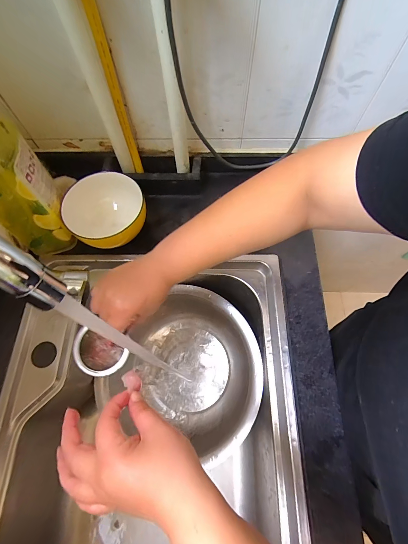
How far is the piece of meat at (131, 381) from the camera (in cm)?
27.9
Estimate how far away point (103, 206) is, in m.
0.42
